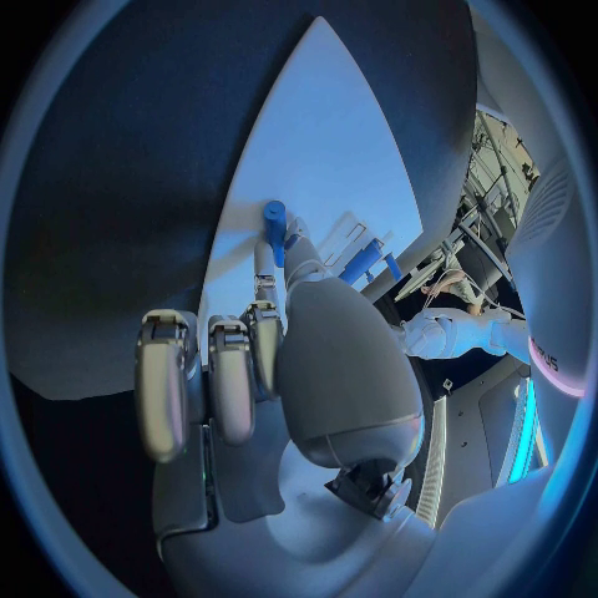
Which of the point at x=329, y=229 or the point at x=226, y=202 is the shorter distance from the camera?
The point at x=226, y=202
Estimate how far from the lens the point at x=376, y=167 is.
11.7 cm
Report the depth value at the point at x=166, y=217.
7.8 cm
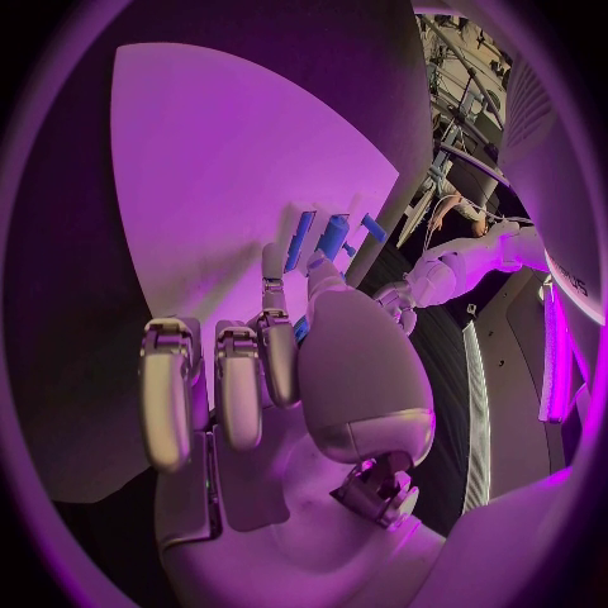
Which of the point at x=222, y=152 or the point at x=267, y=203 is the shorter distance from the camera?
The point at x=222, y=152
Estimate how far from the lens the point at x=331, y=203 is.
16.4 cm
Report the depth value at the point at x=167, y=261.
7.9 cm
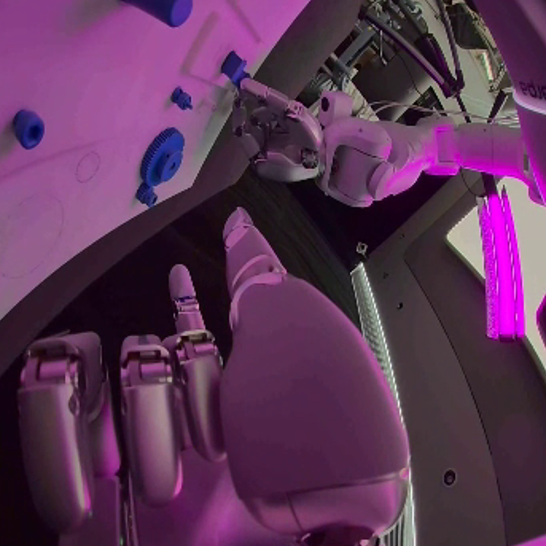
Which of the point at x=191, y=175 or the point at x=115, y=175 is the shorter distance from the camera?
The point at x=115, y=175
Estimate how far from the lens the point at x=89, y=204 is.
14.7 cm
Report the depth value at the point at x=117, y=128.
12.8 cm
